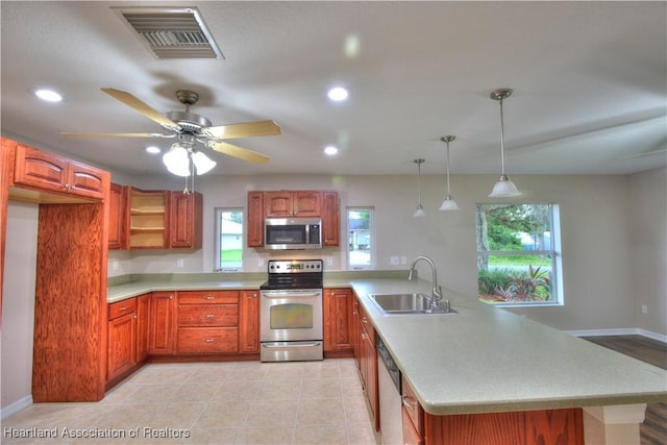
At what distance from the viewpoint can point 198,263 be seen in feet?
13.4

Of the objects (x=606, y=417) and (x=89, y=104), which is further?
(x=89, y=104)

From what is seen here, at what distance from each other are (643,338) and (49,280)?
280 inches

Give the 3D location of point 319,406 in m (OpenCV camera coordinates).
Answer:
(-0.12, 1.56, 2.53)

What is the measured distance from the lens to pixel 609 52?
148cm

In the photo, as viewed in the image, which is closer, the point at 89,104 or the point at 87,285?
the point at 89,104

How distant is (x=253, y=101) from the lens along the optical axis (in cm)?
194

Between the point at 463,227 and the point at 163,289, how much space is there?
13.2ft

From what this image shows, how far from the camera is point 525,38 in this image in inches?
53.6

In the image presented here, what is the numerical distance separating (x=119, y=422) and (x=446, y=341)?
257 cm

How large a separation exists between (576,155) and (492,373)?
11.0 ft

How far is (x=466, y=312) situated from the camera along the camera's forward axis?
84.4 inches

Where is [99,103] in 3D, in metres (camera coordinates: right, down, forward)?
(-1.53, -0.78, 1.95)

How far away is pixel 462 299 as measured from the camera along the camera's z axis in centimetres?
259

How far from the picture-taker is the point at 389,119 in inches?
90.1

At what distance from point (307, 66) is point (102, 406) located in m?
3.17

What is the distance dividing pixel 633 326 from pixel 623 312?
24 centimetres

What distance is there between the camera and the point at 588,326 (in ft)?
14.3

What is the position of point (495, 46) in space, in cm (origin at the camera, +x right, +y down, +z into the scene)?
(77, -84, 142)

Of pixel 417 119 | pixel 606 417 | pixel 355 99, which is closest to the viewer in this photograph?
pixel 606 417

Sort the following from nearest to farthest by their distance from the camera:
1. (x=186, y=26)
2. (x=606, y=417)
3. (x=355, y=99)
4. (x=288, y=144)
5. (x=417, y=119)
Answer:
(x=606, y=417) → (x=186, y=26) → (x=355, y=99) → (x=417, y=119) → (x=288, y=144)

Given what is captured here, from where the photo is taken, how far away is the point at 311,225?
3883mm

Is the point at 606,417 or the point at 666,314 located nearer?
the point at 606,417
